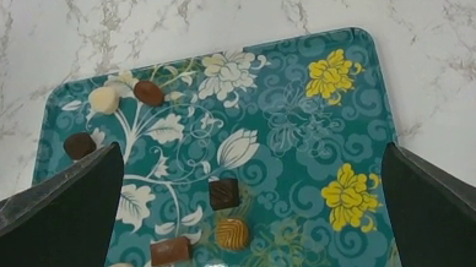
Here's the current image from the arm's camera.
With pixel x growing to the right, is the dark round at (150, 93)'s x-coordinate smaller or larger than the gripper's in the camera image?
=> smaller
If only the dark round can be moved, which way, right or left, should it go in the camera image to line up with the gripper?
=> right
